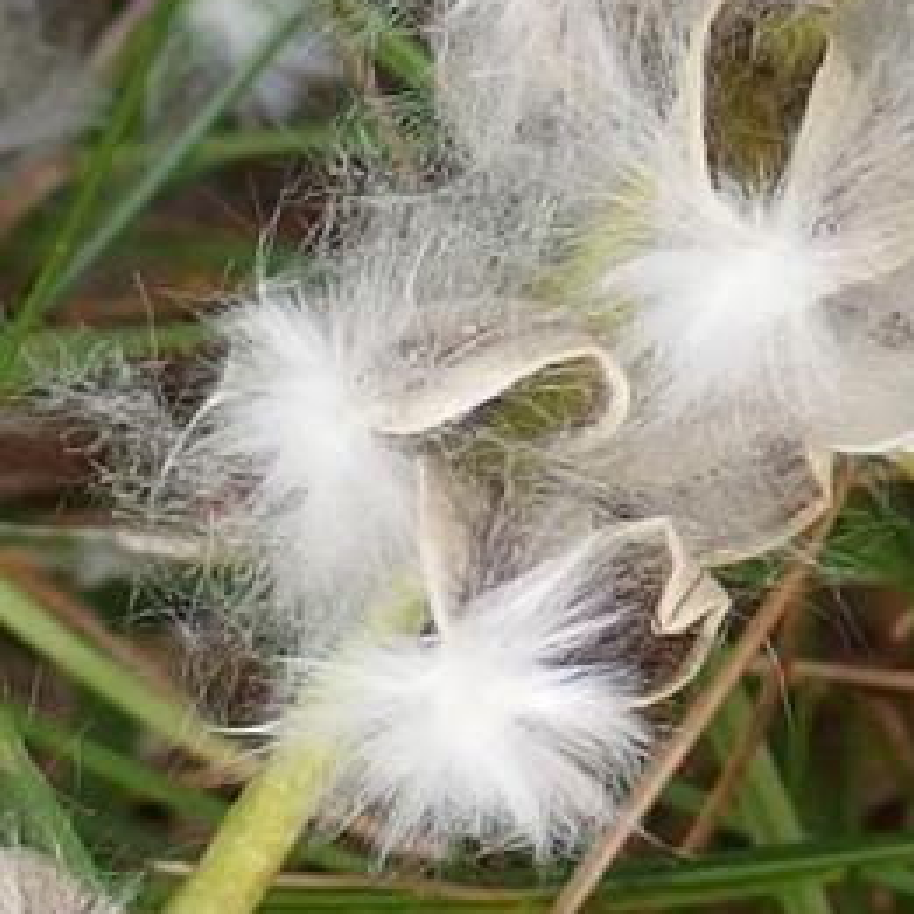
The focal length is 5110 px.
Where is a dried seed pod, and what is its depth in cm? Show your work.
Location: (600, 562)
Edges: (421, 509), (719, 628)
Size in the image = √((719 - 421)² + (628 - 509)²) = 321 px
Actual size ≈ 1.4 cm
Distance from the camera = focal length × actual size / size in the image = 5110 × 1.4 / 321 = 22.3 cm
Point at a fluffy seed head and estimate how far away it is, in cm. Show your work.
Location: (492, 723)
Edges: (337, 796), (614, 663)
Size in the image = √((614 - 337)² + (796 - 663)²) = 307 px
Actual size ≈ 1.3 cm
Distance from the camera = focal length × actual size / size in the image = 5110 × 1.3 / 307 = 21.6 cm
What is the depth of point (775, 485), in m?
0.224
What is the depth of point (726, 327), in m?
0.219
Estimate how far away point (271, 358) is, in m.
0.231
